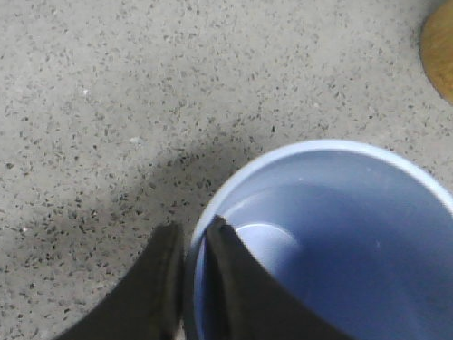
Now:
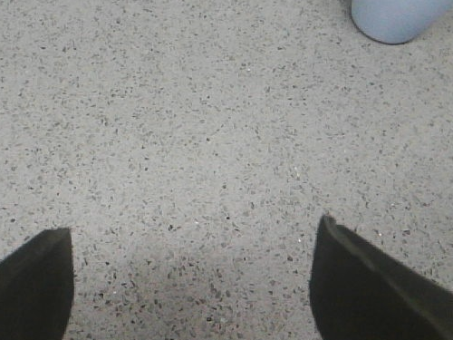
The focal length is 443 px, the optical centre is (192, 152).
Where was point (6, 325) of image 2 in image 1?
on the gripper
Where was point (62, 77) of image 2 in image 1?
out of view
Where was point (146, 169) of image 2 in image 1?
out of view
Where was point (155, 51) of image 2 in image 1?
out of view
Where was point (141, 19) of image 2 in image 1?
out of view
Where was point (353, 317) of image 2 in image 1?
on the gripper
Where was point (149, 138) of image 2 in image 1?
out of view
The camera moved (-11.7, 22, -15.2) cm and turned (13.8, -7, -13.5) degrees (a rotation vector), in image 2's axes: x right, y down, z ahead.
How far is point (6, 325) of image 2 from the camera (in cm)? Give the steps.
Same point in image 1: it moves with the camera, so can't triangulate
Depth by eye ≈ 8.0 cm
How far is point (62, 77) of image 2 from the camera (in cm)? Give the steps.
Same point in image 1: out of view, so can't triangulate
Depth by eye ≈ 29.1 cm
